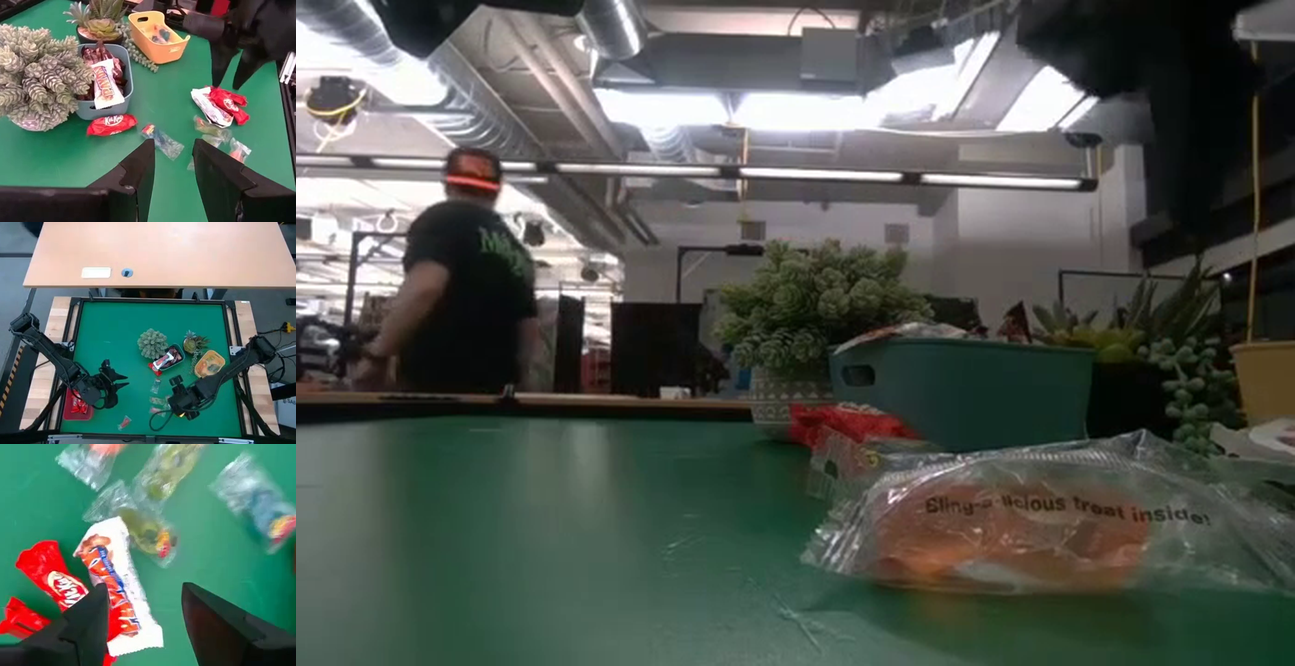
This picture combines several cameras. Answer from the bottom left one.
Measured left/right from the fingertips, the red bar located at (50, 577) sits 5.9 centimeters to the left.
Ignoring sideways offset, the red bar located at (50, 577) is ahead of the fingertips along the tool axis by 5.1 centimeters.
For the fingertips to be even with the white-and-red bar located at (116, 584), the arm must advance 5.0 centimeters.
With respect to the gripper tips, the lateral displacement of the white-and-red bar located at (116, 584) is 1.4 centimeters to the left.
